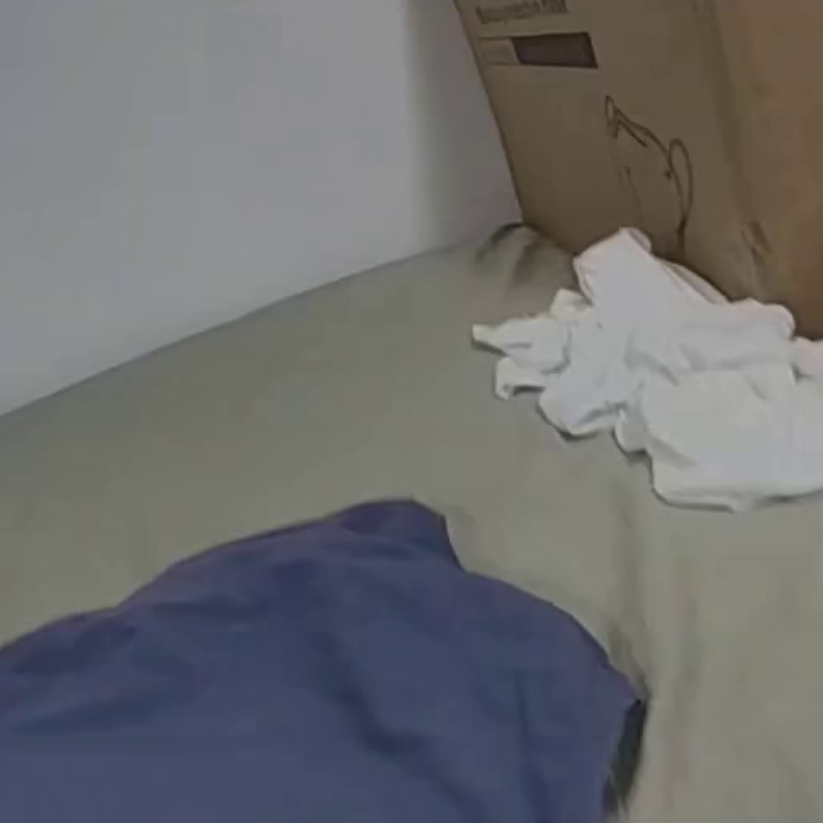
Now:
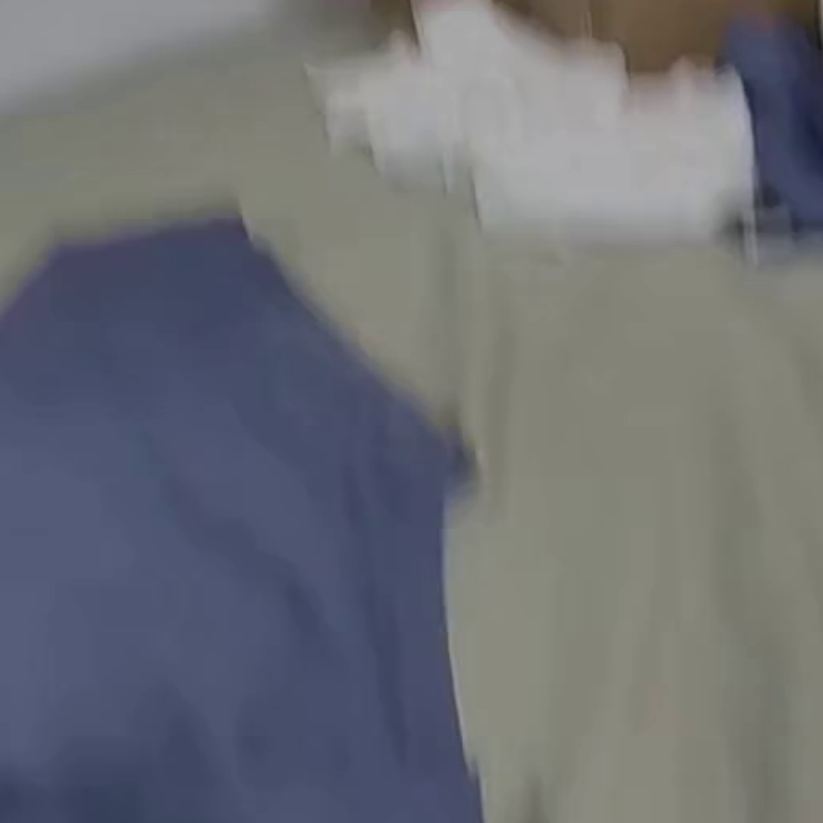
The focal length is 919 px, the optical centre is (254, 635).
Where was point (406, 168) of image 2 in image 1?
[577, 425]
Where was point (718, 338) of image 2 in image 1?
out of view
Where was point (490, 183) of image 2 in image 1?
[665, 453]
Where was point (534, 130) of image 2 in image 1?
[706, 395]
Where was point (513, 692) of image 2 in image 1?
out of view
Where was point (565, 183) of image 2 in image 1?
[740, 454]
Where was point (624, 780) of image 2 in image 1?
out of view
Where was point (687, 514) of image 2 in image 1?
out of view
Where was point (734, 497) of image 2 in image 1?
out of view
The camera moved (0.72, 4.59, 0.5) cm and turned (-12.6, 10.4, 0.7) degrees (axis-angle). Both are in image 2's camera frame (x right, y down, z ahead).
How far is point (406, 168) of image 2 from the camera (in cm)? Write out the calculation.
Same point in image 1: (577, 425)
Lens distortion: too large to triangulate
Estimated depth: about 52.2 cm
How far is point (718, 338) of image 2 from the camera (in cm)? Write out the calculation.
Same point in image 1: out of view, so can't triangulate
Estimated depth: about 35.2 cm
